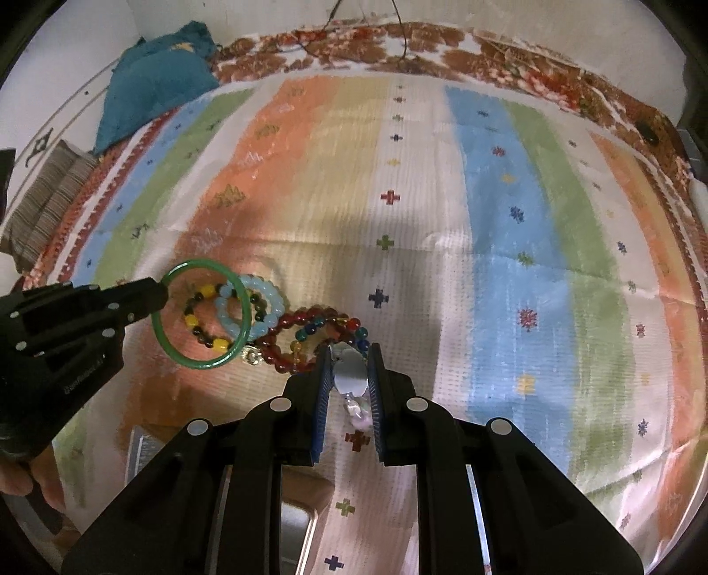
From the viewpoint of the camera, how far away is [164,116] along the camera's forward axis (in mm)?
455

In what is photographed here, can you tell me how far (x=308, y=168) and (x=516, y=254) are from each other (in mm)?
253

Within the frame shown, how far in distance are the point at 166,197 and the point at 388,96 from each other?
0.389 metres

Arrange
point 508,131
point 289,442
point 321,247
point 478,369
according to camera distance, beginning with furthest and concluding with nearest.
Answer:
point 508,131 > point 321,247 > point 478,369 > point 289,442

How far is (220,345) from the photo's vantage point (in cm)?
21.4

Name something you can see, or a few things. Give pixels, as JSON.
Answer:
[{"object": "white pearly bracelet", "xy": [351, 375]}]

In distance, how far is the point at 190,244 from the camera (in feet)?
0.882

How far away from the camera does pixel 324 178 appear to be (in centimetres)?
29.5

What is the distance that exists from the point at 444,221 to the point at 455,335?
11.5cm

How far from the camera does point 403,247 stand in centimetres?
24.5

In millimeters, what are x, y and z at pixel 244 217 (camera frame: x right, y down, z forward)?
(-121, -80, 280)

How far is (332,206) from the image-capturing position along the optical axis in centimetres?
27.6

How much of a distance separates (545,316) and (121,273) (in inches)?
19.40

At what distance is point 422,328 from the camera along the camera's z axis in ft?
0.695

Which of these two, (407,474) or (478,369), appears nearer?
(407,474)

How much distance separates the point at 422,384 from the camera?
0.193 metres

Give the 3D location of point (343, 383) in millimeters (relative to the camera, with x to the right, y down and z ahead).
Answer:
(-5, 45, 123)
